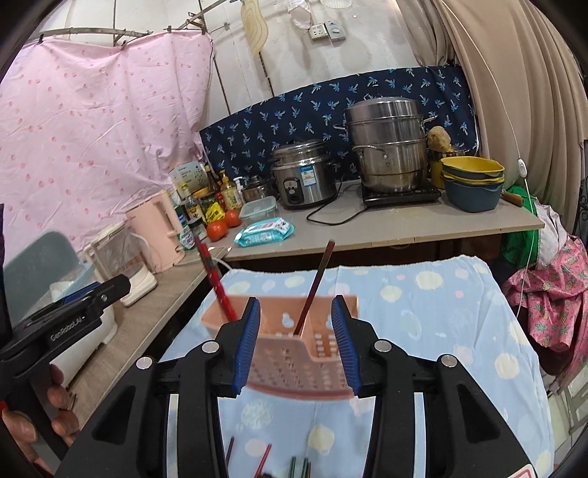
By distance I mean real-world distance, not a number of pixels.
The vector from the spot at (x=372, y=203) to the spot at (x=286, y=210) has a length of 36.8 cm.
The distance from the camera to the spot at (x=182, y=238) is 81.1 cm.
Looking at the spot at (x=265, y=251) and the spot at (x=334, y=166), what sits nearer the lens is the spot at (x=265, y=251).
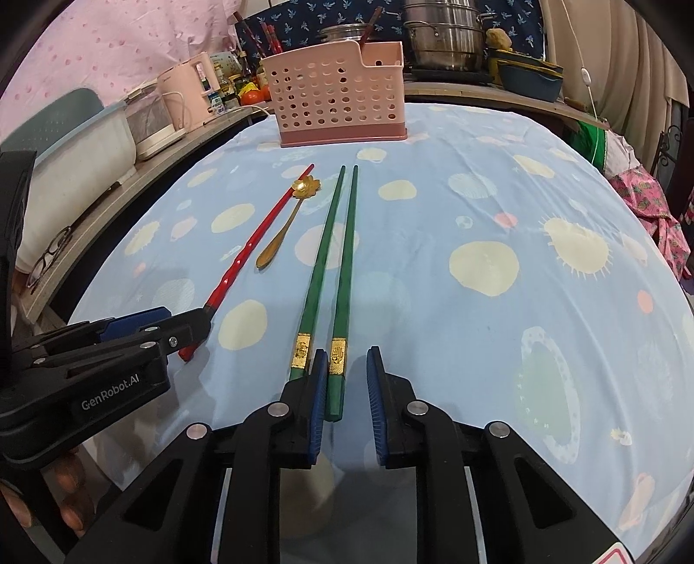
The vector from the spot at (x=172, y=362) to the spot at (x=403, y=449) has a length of 14.9 cm.
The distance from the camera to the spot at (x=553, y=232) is 16.1 cm.
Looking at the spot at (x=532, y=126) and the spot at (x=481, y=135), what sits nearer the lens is the spot at (x=481, y=135).
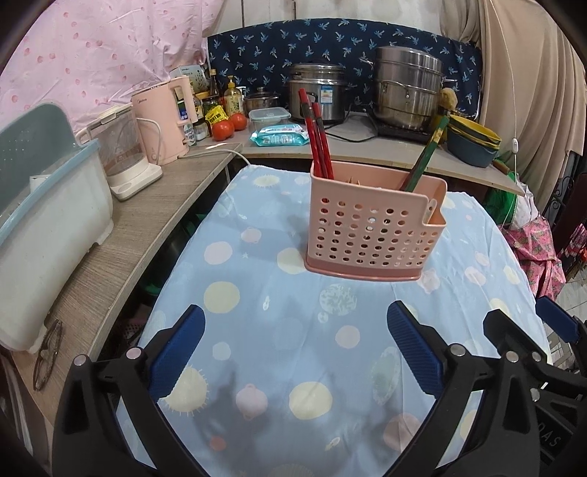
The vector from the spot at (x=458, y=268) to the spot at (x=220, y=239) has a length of 42.3 cm.
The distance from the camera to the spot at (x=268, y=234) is 38.2 cm.
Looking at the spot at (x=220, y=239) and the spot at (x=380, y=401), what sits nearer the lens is the spot at (x=380, y=401).
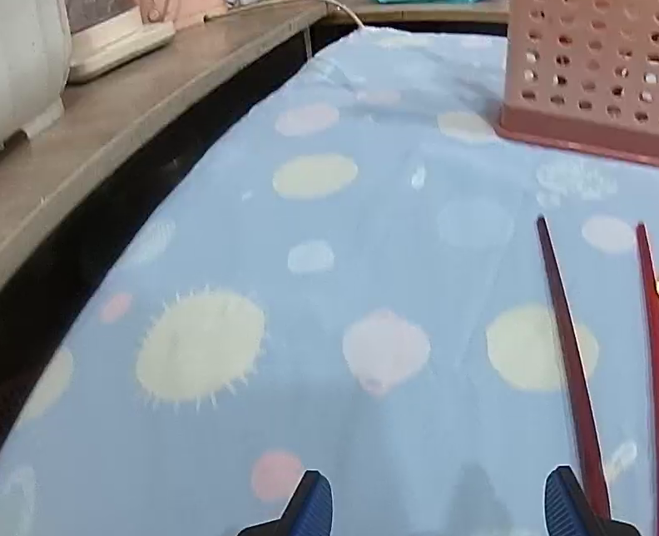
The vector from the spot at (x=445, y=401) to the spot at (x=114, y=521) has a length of 13.4 cm.
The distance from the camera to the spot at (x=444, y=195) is 28.2 cm.
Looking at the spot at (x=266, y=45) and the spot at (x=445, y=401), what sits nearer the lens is the spot at (x=445, y=401).
